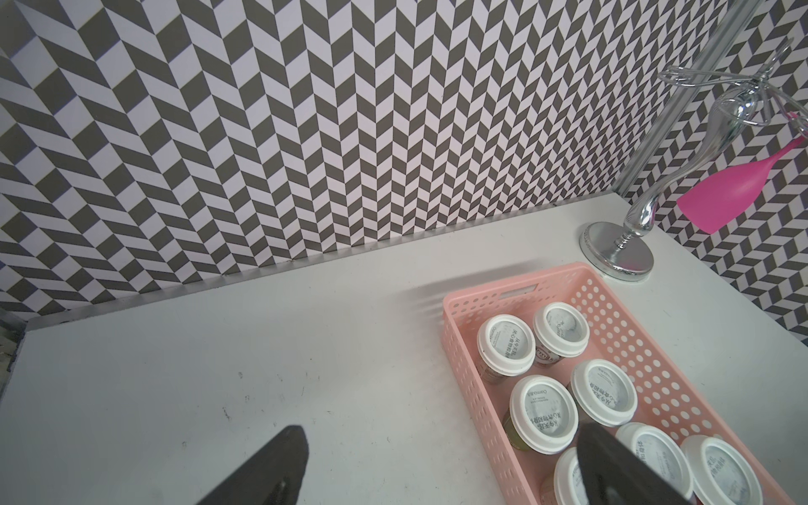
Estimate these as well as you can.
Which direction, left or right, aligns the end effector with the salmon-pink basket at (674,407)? right
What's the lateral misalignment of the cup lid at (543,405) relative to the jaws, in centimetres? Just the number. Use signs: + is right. +12.6
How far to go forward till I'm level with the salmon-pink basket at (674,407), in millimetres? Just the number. 184
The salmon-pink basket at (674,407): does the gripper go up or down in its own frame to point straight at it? down
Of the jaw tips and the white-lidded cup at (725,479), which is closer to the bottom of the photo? The white-lidded cup at (725,479)
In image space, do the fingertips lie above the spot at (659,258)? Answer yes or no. No
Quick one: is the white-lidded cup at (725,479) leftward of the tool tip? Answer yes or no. No
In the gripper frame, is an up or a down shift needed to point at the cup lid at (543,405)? down
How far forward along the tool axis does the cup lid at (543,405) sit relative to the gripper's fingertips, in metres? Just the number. 0.152
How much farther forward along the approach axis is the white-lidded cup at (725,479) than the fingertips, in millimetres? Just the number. 103
